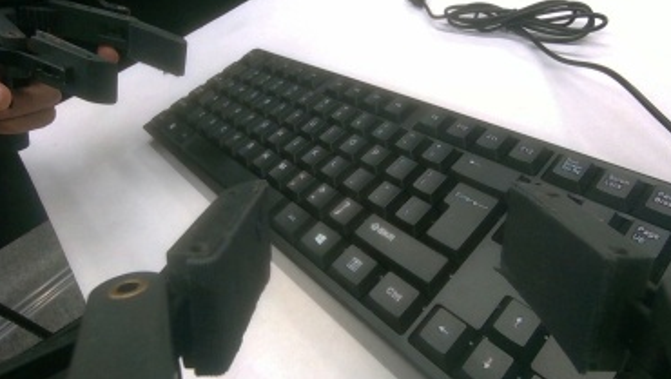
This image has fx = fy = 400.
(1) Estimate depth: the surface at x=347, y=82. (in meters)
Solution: 0.283 m
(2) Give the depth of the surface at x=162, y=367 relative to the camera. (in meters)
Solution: 0.049 m
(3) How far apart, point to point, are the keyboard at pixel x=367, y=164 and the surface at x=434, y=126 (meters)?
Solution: 0.045 m
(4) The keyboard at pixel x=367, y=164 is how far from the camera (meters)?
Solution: 0.219 m
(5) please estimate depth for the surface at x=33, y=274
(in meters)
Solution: 1.246 m
